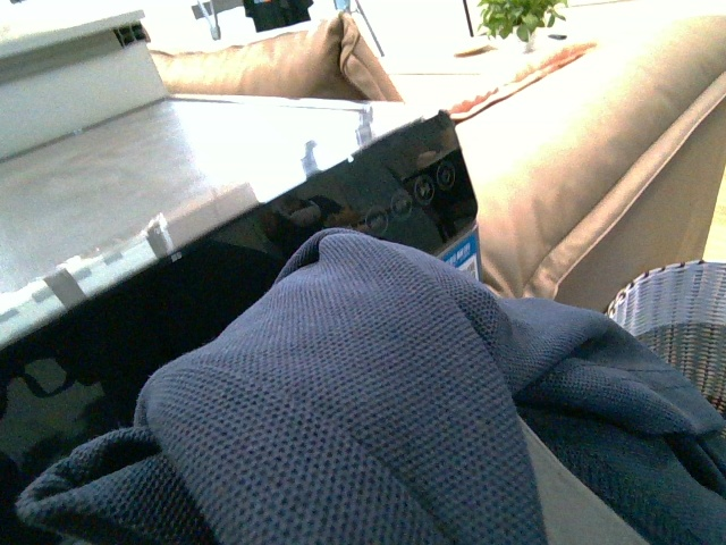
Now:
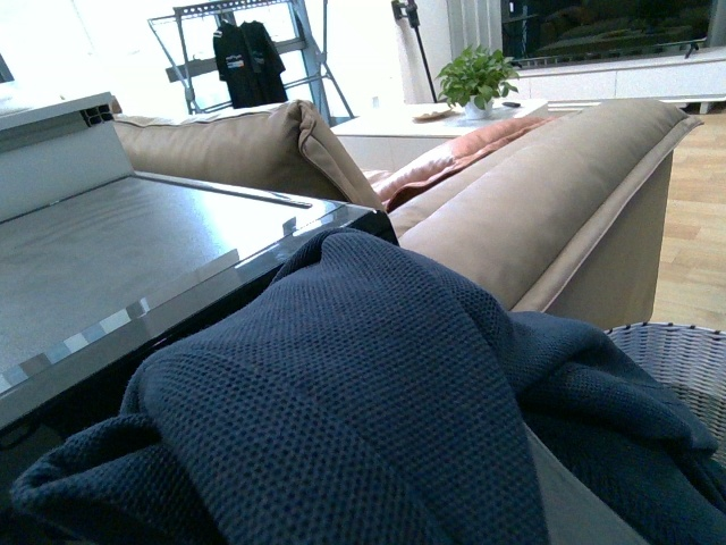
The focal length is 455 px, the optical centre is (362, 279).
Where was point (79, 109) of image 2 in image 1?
[112, 27]
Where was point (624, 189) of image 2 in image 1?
[693, 112]
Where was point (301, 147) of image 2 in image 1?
[342, 65]
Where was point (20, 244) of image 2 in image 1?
[63, 162]
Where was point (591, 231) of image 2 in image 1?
[654, 157]
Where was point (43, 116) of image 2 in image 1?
[76, 32]
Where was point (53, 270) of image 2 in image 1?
[99, 180]
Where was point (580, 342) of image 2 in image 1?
on the gripper
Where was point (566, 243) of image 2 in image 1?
[627, 169]
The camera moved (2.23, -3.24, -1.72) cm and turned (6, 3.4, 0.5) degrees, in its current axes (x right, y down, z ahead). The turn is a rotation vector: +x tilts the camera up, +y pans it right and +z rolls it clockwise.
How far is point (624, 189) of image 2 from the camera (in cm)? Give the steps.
In image 1: (693, 112)
Lens distortion: small
Corrected for the turn = (693, 112) rotated by (-6, -3.4, -0.5) degrees = (643, 167)
Disparity in y = 167 - 189 = -22 px
Pixels from centre = 167 - 279 = -112 px
Depth = (focal length * move down - pixels from centre * move ahead) / disparity = (455 * (-3.24) - (-112) * (-1.72)) / (-22) = (-1474.2 - 192.64) / (-22) = -1666.84 / (-22) = 75.8 cm
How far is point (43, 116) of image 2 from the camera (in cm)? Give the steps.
In image 1: (76, 32)
Lens distortion: small
Corrected for the turn = (76, 32) rotated by (-6, -3.4, -0.5) degrees = (51, 85)
Disparity in y = 85 - 116 = -31 px
Pixels from centre = 85 - 279 = -194 px
Depth = (focal length * move down - pixels from centre * move ahead) / disparity = (455 * (-3.24) - (-194) * (-1.72)) / (-31) = (-1474.2 - 333.68) / (-31) = -1807.88 / (-31) = 58.3 cm
